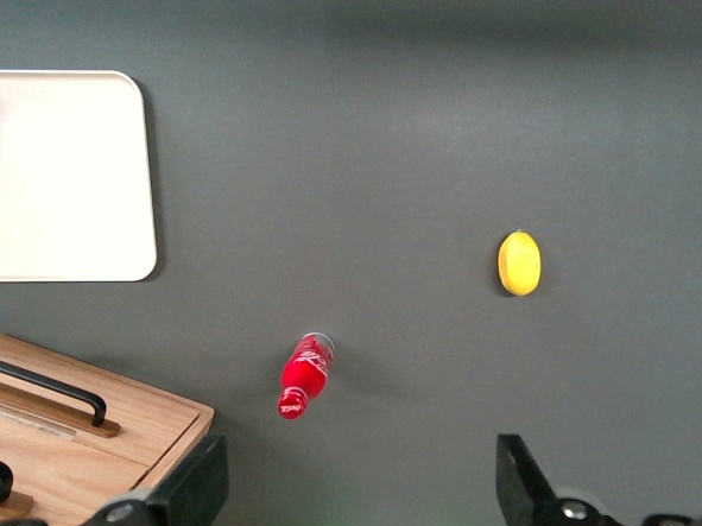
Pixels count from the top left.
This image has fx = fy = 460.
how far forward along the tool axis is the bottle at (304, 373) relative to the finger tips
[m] 0.348 metres
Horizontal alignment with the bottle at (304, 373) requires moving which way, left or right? Left
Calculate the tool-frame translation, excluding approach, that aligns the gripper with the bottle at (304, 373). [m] Left by 0.082 metres; down by 0.090 metres
